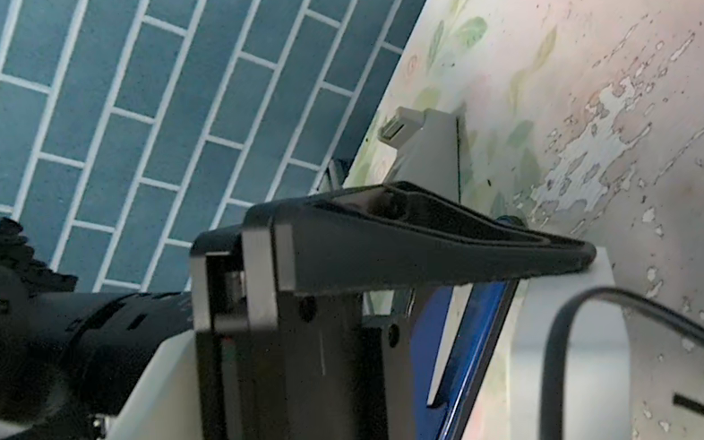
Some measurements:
From where the picture was taken, the switch at 579,370 is about 10.3 cm away.
From the lens, the surface at 690,35 is about 24.7 cm away.
Seen from the camera, the surface at 150,107 lies at a depth of 68.5 cm.
